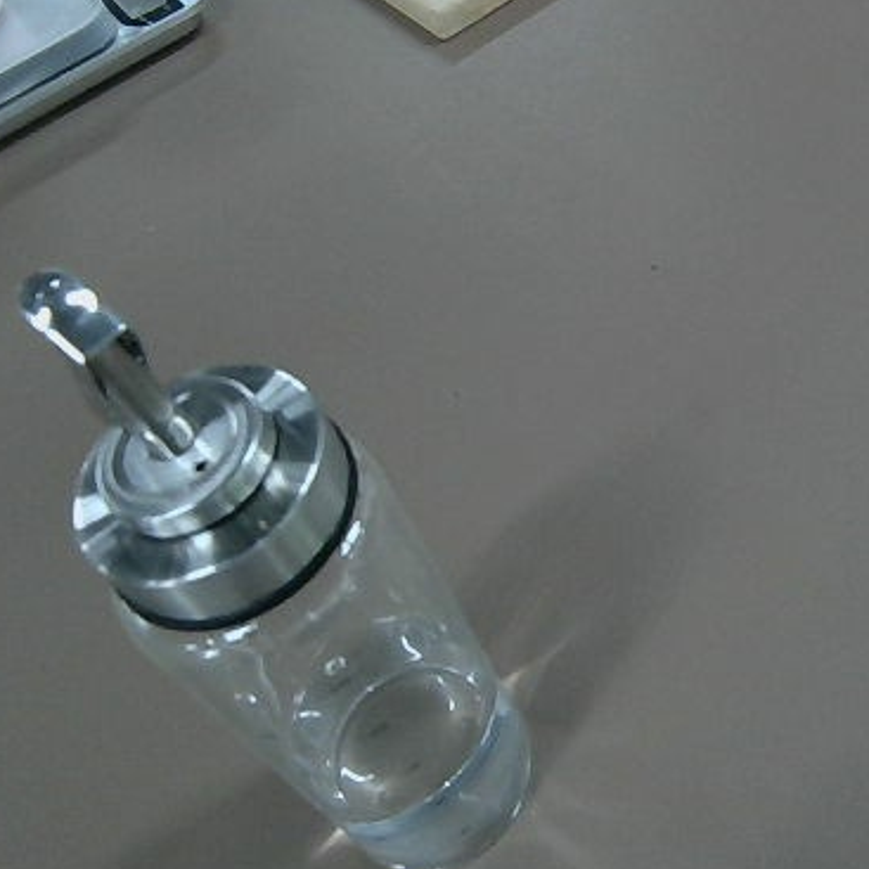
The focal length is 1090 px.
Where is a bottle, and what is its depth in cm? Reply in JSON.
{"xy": [261, 559], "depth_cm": 20.1}
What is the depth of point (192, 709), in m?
0.365
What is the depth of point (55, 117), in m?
0.592
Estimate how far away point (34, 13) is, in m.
0.587
